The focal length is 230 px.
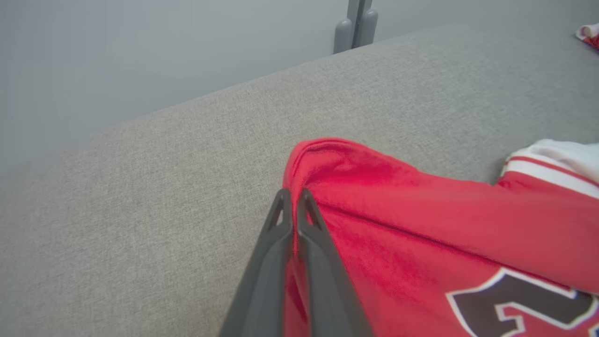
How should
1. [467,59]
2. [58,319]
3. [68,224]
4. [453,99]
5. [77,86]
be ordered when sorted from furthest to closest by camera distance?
[77,86] > [467,59] > [453,99] > [68,224] > [58,319]

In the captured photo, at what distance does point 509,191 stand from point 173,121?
30.2 cm

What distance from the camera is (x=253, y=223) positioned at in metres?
0.171

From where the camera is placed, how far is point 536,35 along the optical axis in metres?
0.296

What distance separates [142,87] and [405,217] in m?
0.517

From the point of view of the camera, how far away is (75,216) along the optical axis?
0.616 feet

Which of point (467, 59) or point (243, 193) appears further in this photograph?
point (467, 59)

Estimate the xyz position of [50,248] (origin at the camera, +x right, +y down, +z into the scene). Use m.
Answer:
(-0.197, 0.066, 0.174)

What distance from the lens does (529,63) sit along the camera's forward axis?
10.15 inches

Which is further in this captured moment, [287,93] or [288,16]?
[288,16]

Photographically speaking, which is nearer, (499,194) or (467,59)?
(499,194)

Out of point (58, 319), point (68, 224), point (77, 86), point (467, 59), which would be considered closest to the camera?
point (58, 319)

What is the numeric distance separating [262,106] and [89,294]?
0.204 meters

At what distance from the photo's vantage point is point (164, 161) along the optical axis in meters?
0.210

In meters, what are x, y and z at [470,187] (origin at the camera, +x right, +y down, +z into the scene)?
(0.127, 0.017, 0.169)

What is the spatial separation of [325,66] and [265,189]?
173 millimetres

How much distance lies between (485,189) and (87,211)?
0.315 meters

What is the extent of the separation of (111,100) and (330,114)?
46.7 cm

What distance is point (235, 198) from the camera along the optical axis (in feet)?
0.599

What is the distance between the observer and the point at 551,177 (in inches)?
6.32

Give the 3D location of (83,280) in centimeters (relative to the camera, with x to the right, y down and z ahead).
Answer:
(-15.4, 8.3, 15.9)

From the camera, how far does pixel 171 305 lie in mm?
147

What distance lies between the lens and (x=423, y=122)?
212mm
